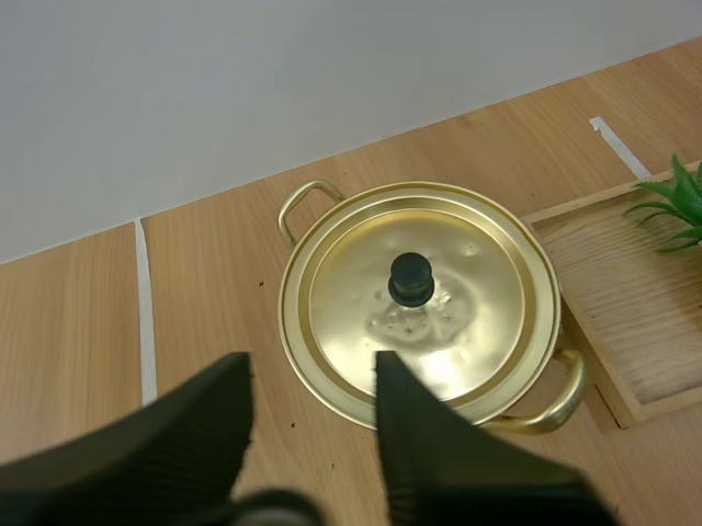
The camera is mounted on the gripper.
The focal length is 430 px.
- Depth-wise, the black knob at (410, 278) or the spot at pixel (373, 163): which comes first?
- The black knob at (410, 278).
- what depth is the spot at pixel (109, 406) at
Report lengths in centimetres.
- 33.2 centimetres.
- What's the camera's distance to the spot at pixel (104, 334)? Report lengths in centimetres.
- 36.5 centimetres.
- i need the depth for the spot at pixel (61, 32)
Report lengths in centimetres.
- 26.9 centimetres.
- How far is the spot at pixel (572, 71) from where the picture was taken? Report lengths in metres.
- 0.425 metres.
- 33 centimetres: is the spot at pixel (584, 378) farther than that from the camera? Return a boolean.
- False
